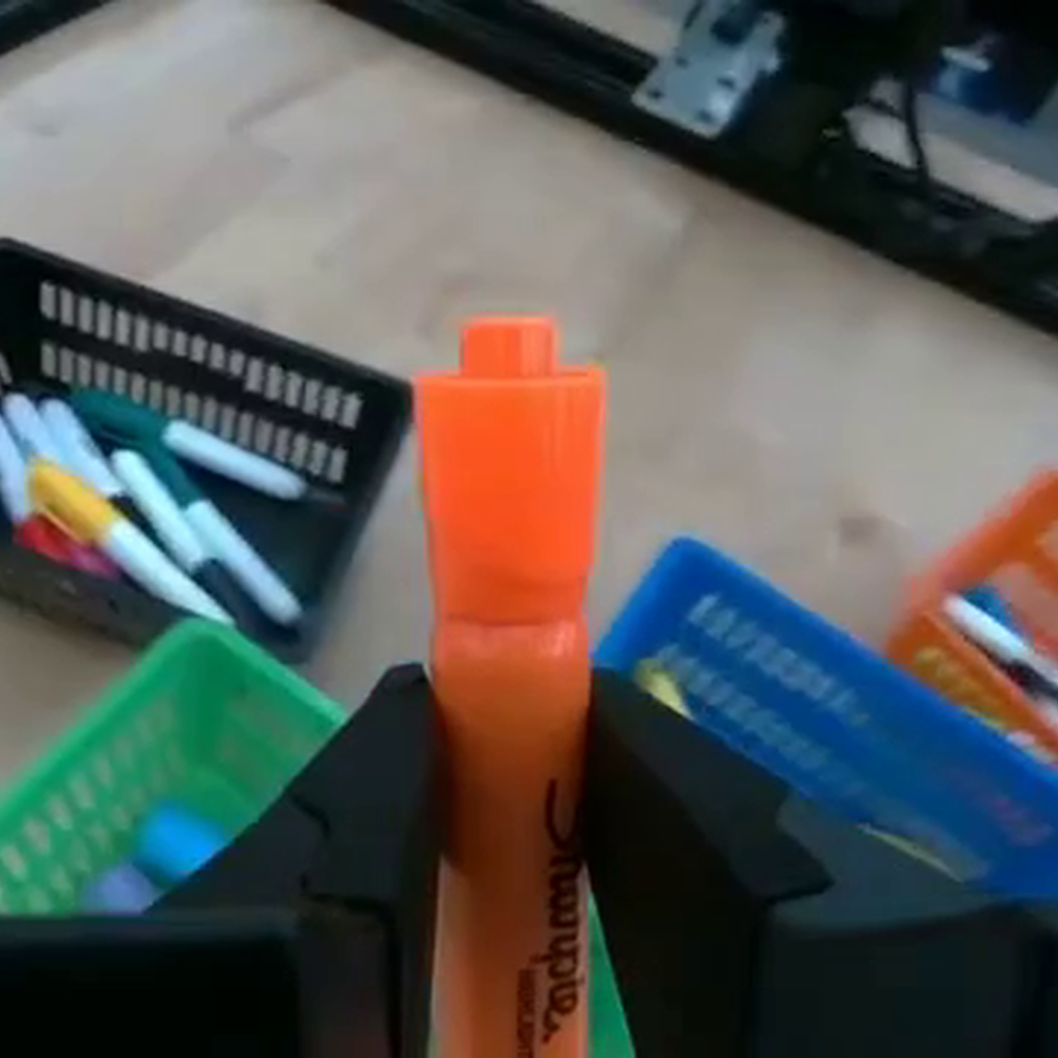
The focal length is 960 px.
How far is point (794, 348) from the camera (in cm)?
46.7
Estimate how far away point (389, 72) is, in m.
0.553
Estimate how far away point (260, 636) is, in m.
0.301
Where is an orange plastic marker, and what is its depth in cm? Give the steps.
Pixel: (506, 412)
Edges: (433, 687), (589, 687)
Size in pixels = 589 − 433 = 156 px
Actual size ≈ 1.5 cm
Distance from the camera = focal length × actual size / size in pixels = 960 × 1.5 / 156 = 9.2 cm
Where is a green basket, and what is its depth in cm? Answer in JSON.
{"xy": [207, 730], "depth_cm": 26.6}
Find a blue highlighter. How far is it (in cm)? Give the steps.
Pixel: (180, 839)
Edges: (145, 871), (199, 817)
Size in pixels = √((199 − 145)² + (871 − 817)²) = 76 px
Actual size ≈ 1.9 cm
Distance from the camera = focal length × actual size / size in pixels = 960 × 1.9 / 76 = 24.0 cm
